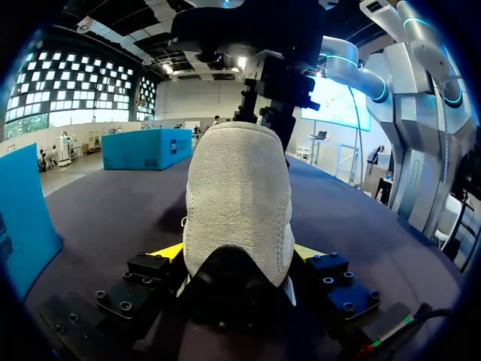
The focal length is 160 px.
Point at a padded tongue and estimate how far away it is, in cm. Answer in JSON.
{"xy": [239, 206], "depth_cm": 8.3}
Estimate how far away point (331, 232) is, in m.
0.202
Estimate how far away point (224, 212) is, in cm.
8.3
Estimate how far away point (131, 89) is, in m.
4.804
